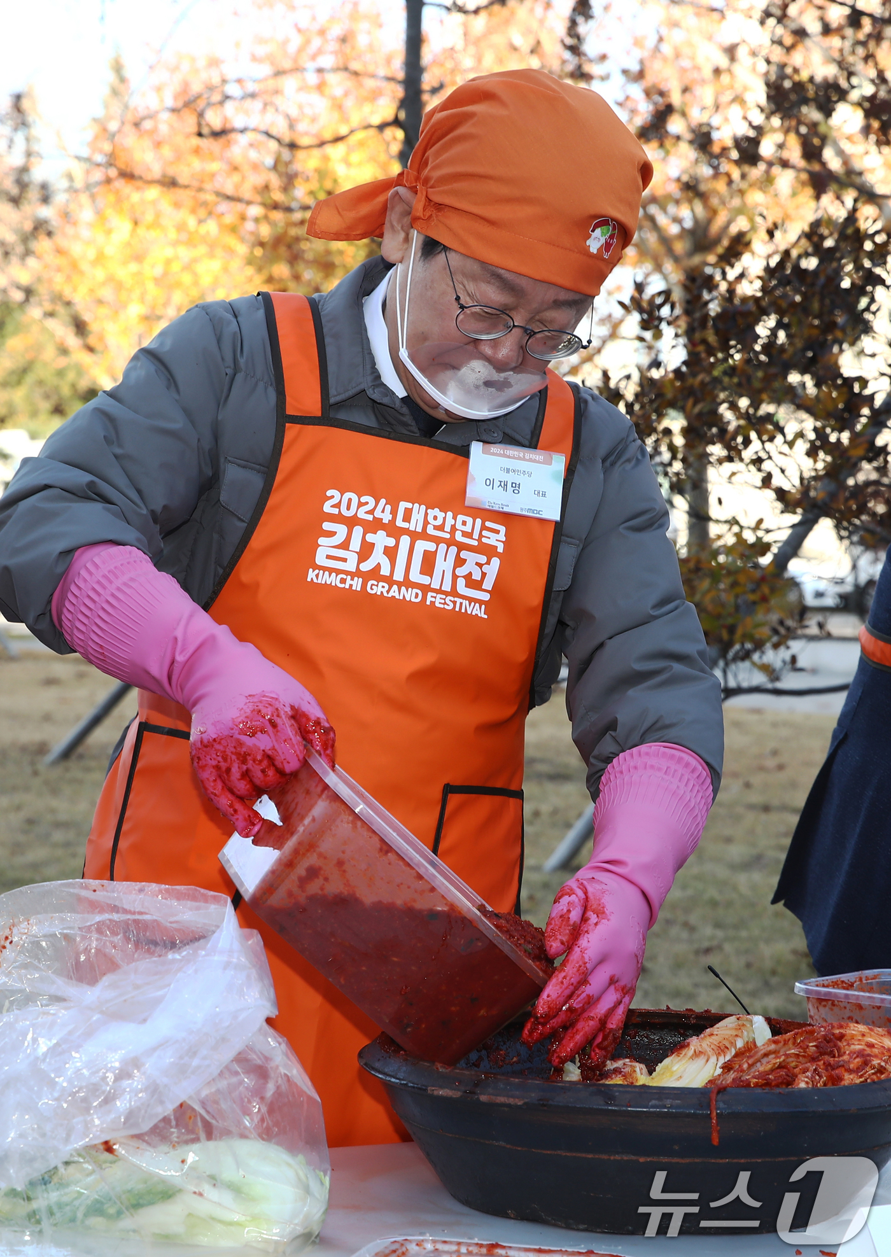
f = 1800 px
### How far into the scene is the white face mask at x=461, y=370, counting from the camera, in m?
1.674 m

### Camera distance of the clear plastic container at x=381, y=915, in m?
1.352 m

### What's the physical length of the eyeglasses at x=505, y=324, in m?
0.125 m

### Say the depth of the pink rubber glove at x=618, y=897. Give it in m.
1.498 m

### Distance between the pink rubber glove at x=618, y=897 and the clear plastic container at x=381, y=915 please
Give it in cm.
24.2 cm

